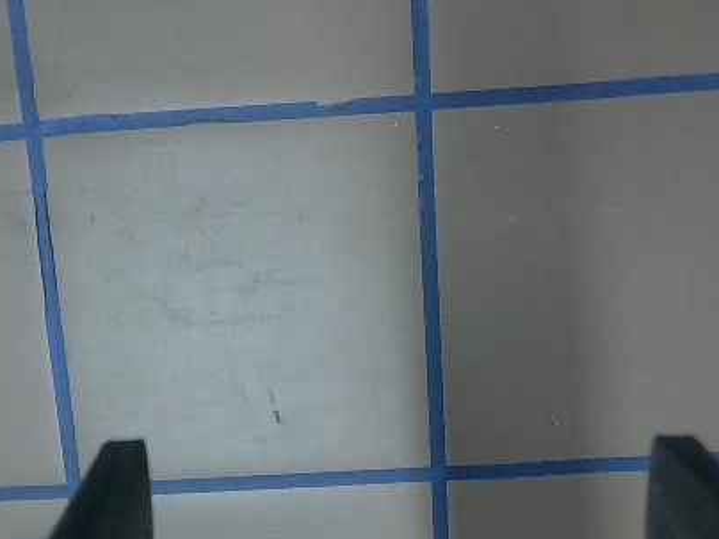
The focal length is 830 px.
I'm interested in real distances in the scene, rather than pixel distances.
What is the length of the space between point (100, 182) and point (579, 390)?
1.068 feet

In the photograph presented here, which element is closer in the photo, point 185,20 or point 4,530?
point 185,20

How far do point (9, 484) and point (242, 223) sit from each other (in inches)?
9.23

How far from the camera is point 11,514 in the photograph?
1.799 ft

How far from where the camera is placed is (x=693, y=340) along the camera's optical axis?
1.719 feet

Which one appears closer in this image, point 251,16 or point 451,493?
point 251,16

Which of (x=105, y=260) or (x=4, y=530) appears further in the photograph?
(x=4, y=530)

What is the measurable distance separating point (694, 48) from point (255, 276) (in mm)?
296

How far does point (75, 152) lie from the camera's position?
0.504m

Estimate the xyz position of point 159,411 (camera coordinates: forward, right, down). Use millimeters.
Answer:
(534, -129, 92)

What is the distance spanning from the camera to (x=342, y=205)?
20.05 inches

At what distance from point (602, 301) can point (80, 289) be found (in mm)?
325

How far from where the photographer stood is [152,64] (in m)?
0.494

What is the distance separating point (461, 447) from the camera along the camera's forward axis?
0.538 metres

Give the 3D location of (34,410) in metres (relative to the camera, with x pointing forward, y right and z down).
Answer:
(0.534, -0.210, 0.091)

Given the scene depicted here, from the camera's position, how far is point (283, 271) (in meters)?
0.517

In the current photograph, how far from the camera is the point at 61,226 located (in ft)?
1.681

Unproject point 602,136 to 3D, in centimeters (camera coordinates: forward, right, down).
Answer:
(50.1, 14.5, -8.0)

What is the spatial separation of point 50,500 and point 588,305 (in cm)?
37.0

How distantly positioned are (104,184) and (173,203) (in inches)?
1.74

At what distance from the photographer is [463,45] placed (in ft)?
1.613
